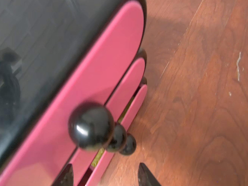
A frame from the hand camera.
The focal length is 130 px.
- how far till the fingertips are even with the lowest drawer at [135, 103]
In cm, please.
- 9.9 cm
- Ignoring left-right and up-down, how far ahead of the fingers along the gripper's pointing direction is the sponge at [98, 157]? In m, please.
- 0.054 m
